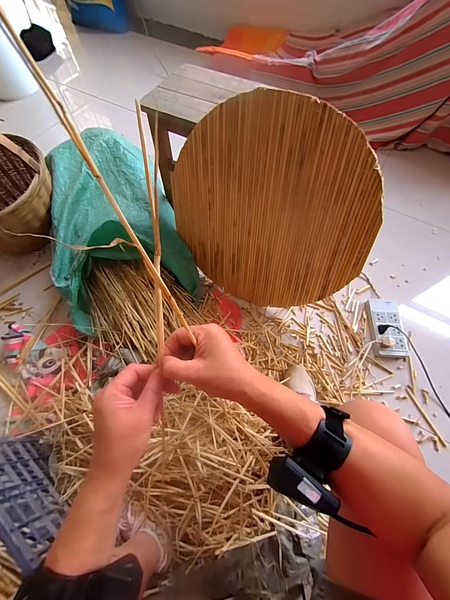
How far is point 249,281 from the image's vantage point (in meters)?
0.86

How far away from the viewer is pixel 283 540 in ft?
1.79

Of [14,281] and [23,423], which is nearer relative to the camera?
[23,423]

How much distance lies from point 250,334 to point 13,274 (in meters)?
0.91

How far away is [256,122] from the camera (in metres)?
0.57

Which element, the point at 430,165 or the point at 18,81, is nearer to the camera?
the point at 430,165

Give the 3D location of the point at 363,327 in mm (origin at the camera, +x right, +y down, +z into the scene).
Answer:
(477, 94, 878)

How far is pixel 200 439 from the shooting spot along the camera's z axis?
61.9 centimetres

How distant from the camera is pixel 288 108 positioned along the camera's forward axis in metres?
0.53

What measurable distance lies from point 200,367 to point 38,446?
0.72 m

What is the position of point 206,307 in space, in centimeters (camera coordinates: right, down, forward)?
(-6.2, 2.5, 87.6)

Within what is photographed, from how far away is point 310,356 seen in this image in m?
0.83

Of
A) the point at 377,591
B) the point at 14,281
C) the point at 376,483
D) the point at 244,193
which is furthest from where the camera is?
the point at 14,281

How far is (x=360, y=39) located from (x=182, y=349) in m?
1.68

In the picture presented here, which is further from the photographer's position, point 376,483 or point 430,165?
point 430,165

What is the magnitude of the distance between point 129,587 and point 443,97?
5.656ft

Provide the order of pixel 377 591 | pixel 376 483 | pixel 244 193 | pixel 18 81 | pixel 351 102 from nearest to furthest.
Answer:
pixel 376 483 → pixel 377 591 → pixel 244 193 → pixel 351 102 → pixel 18 81

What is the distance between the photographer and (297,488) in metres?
0.25

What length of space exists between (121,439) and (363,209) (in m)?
0.63

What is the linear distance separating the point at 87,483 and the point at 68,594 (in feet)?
0.26

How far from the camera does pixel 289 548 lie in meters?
0.54

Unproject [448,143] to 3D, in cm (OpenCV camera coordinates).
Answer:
(105.2, -73.7, 120.1)

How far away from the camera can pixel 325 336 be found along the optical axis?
2.844ft
